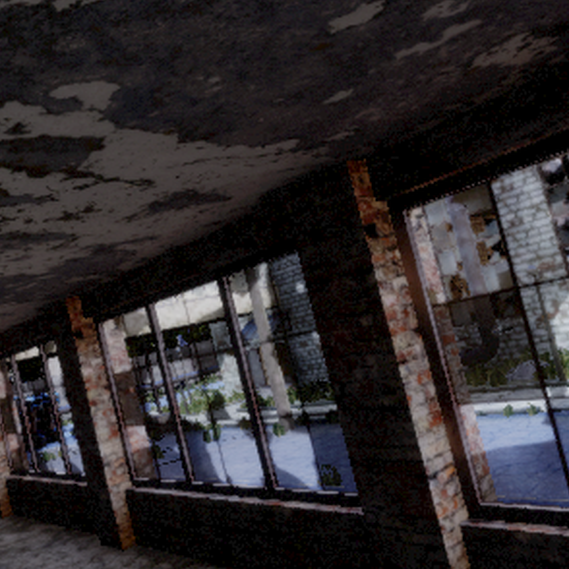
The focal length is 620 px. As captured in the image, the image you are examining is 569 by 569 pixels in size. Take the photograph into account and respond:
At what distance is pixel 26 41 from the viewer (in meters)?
1.72

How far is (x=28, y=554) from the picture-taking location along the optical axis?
25.3ft

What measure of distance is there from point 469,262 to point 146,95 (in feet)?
75.1

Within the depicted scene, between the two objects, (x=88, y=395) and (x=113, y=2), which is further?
(x=88, y=395)

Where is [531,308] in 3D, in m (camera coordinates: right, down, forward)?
(8.45, 0.97, 24.23)

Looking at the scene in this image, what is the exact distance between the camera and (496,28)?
2.78 meters

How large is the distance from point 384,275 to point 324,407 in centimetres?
2069

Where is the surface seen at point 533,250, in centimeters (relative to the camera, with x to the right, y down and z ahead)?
(837, -108, 2397)

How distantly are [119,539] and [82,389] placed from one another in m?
1.89

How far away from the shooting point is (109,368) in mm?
7497

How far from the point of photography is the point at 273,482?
5666 millimetres

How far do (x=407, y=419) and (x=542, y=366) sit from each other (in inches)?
722

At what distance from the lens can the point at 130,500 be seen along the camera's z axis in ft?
23.9

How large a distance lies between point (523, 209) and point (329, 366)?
2113 centimetres

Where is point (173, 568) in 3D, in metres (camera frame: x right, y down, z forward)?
(-1.20, 3.02, 6.31)

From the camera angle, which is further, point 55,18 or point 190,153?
point 190,153

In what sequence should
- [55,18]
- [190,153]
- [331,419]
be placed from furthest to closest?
[331,419] > [190,153] > [55,18]

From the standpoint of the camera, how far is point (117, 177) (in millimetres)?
3203

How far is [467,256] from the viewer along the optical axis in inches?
952

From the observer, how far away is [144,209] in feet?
13.4

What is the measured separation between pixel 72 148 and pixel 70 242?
6.41 feet

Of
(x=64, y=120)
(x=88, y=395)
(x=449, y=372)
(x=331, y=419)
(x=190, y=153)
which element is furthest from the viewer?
(x=331, y=419)

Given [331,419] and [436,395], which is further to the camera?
[331,419]
